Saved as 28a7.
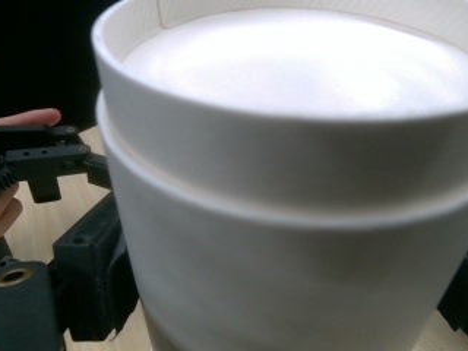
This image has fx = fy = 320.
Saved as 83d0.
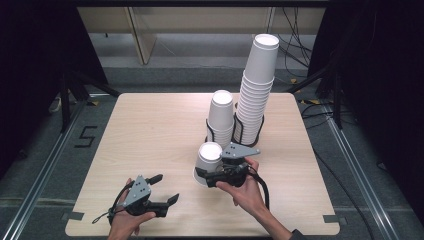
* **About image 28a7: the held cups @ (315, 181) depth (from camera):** 1.6in
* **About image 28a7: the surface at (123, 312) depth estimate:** 3.0in
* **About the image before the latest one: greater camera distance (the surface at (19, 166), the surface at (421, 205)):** the surface at (19, 166)
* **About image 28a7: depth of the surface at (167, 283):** 2.4in
